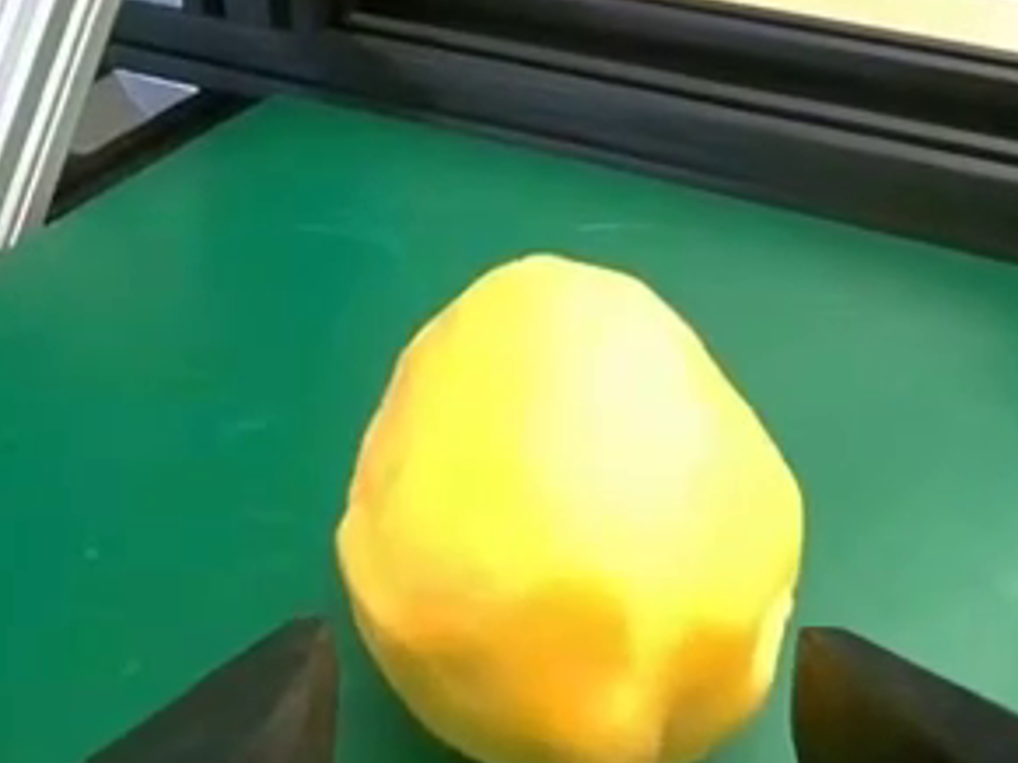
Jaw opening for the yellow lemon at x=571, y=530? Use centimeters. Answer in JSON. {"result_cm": 5}
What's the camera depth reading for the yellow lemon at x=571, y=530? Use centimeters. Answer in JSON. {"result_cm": 11}
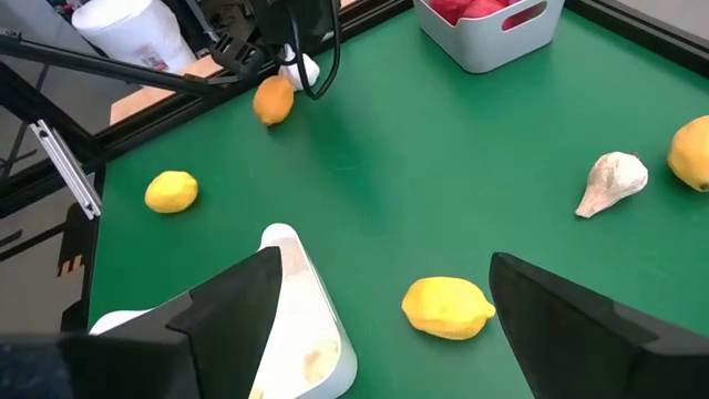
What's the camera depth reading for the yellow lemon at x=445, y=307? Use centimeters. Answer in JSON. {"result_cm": 27}
